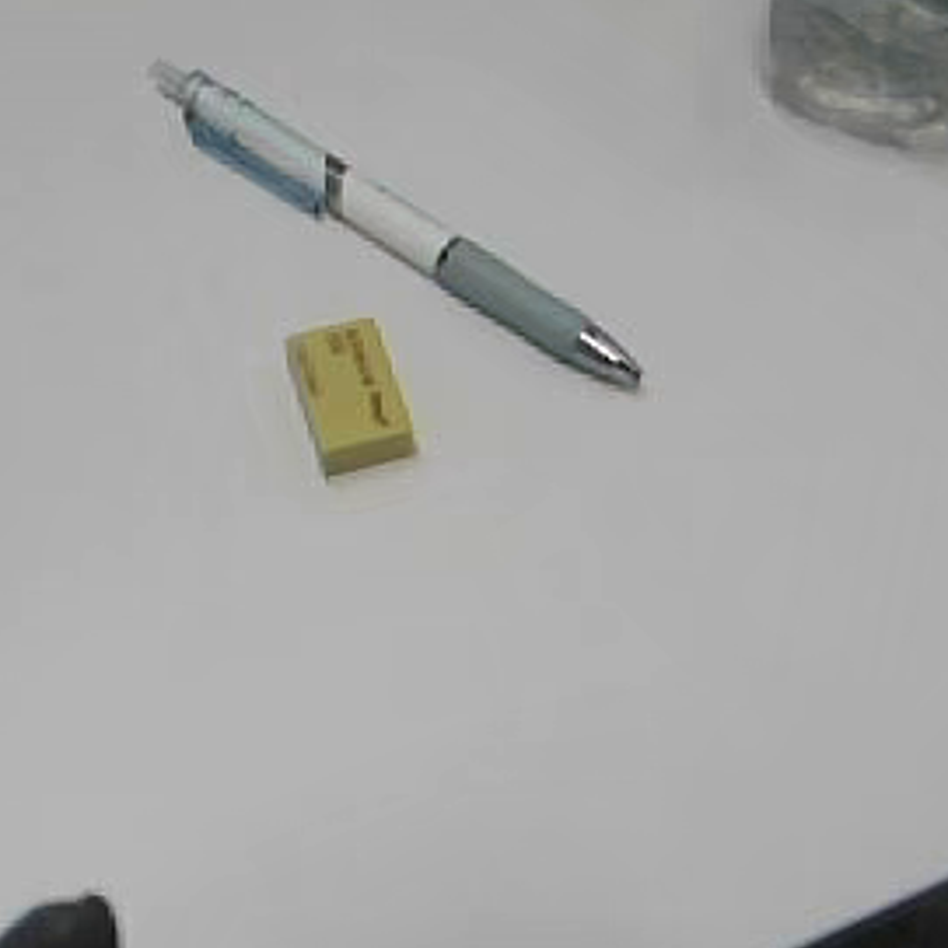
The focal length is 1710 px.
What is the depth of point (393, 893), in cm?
33.9
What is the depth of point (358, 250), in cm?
41.3
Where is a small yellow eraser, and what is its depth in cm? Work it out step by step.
Pixel: (341, 365)
Edge pixels: (327, 325), (373, 465)
Size in pixels = sqrt((373 - 327)^2 + (465 - 325)^2) = 147 px
Real size: about 3.4 cm
Depth = focal length * real size / size in pixels = 1710 * 3.4 / 147 = 39.6 cm
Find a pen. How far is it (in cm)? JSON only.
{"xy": [295, 169], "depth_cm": 41.4}
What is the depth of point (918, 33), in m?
0.402
